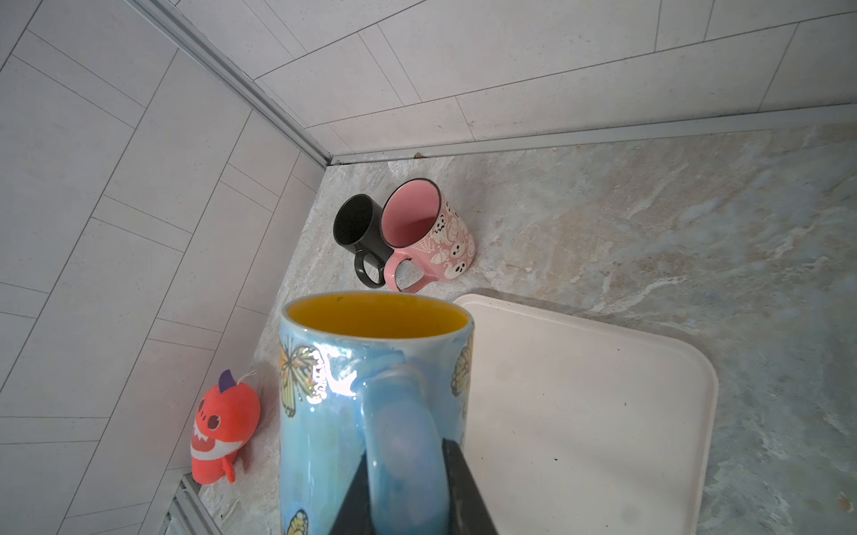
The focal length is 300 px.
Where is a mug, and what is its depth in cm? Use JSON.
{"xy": [444, 240], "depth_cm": 35.9}
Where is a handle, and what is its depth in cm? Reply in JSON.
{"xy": [409, 487], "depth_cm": 6.6}
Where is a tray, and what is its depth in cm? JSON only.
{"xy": [593, 402], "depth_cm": 30.4}
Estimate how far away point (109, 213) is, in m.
0.49
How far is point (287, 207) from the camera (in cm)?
71.1
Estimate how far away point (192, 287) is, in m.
0.59
